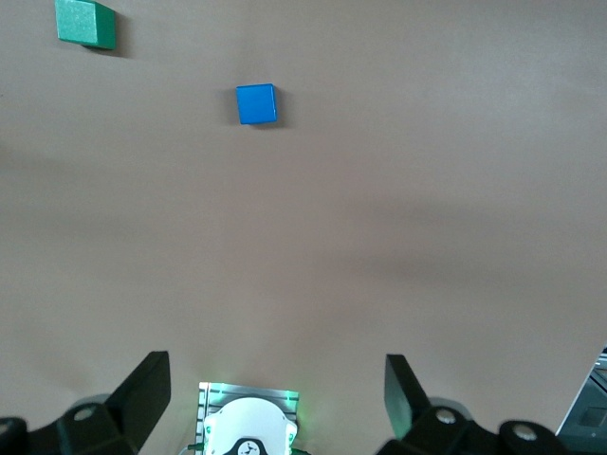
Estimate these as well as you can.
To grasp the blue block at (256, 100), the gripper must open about 50 mm.
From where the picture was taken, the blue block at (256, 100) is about 494 mm away.
